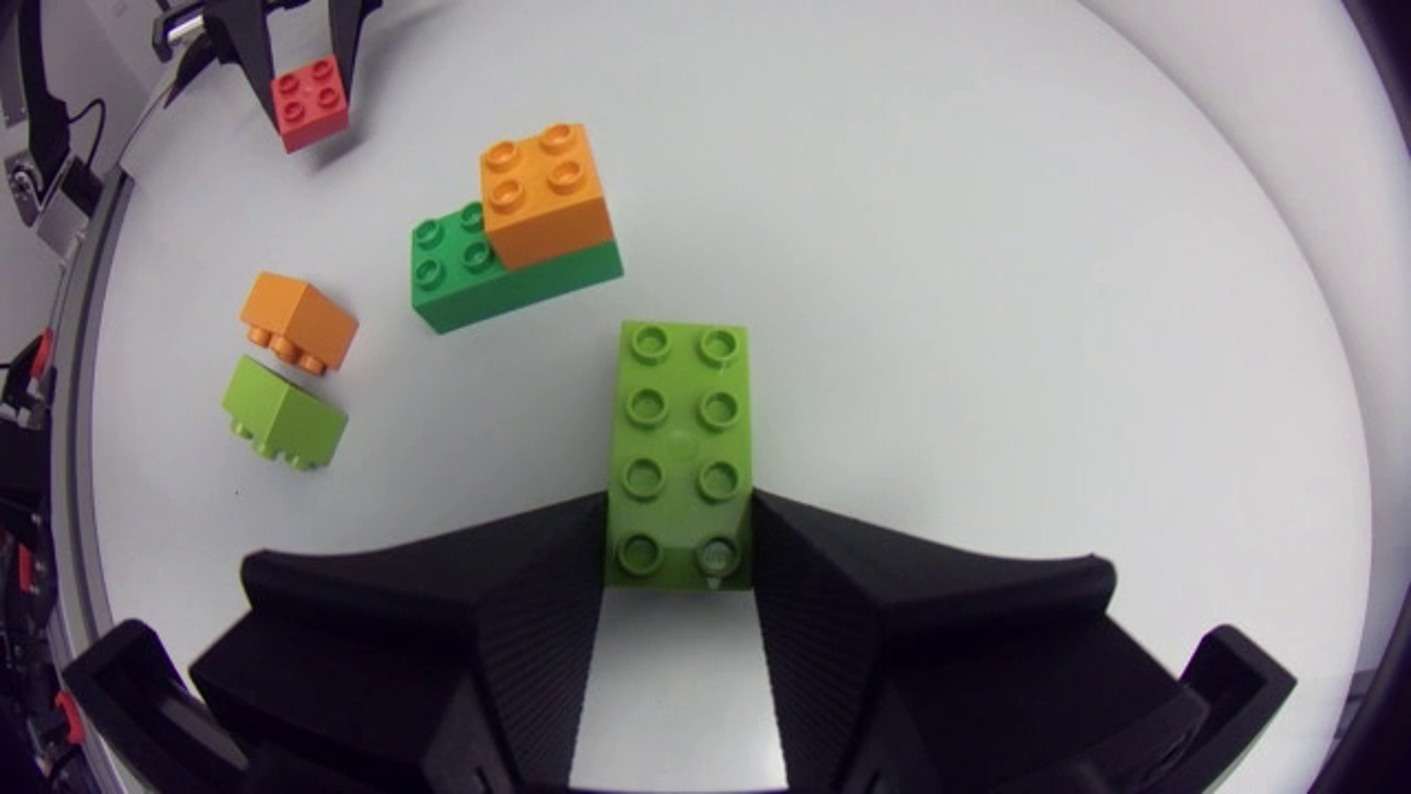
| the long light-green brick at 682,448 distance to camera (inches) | 4.5 |
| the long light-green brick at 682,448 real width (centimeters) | 3.2 |
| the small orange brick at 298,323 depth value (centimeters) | 12.1 |
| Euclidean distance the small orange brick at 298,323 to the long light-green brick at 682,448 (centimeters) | 12.3 |
